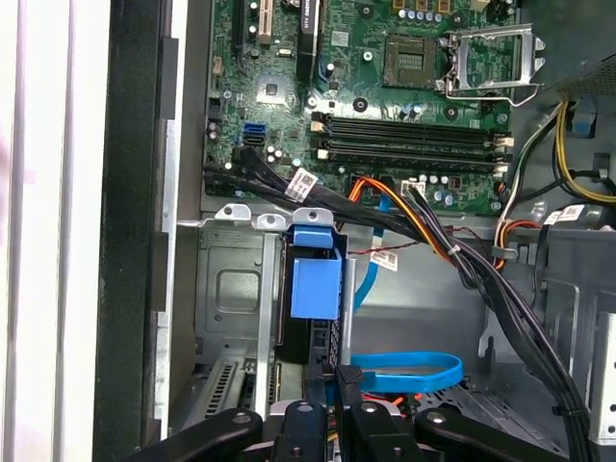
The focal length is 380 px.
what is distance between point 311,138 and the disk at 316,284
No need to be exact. 17 cm
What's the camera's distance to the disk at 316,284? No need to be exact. 17 cm
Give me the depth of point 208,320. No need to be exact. 32 cm
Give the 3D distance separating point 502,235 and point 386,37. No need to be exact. 18 cm
